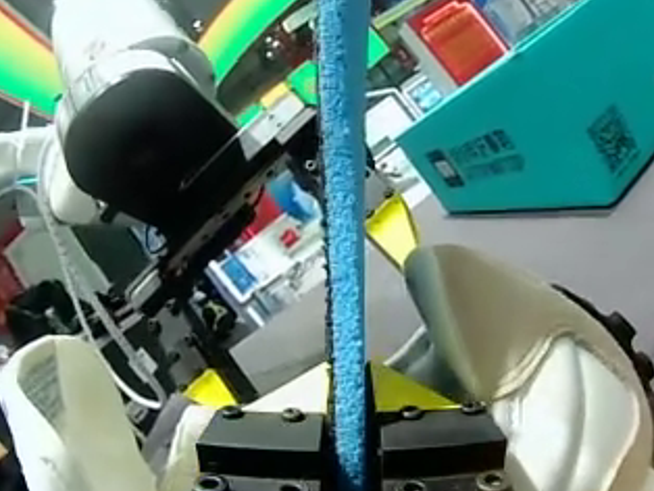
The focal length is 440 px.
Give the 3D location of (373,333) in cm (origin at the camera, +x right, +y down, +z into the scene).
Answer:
(4.7, 9.1, 44.5)

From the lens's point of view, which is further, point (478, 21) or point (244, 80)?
point (244, 80)

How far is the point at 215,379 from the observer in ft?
0.601

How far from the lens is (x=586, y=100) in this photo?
10.92 inches

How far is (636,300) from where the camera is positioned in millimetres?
191

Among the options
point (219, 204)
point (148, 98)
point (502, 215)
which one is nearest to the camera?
point (148, 98)

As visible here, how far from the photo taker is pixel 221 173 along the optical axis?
0.665 ft

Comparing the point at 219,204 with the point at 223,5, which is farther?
the point at 223,5

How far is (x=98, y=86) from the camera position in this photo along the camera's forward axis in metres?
0.149

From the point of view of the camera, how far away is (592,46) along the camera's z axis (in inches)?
10.85

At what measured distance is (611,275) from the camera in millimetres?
226

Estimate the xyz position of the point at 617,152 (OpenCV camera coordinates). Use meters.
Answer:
(0.224, -0.068, 0.283)

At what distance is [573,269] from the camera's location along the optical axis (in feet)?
0.879

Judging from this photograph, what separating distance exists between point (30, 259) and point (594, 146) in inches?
225.16

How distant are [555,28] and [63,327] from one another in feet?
7.150

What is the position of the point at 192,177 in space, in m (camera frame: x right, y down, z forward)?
(-0.064, -0.031, 0.202)

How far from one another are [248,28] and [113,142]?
7817mm

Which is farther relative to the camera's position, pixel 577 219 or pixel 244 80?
pixel 244 80

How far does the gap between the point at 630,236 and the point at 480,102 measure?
18.1 centimetres

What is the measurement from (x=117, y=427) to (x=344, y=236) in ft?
0.389

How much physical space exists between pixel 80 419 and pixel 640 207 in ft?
1.115

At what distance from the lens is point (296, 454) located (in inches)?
2.87

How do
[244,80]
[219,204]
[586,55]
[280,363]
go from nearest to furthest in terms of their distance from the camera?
[219,204] < [586,55] < [280,363] < [244,80]
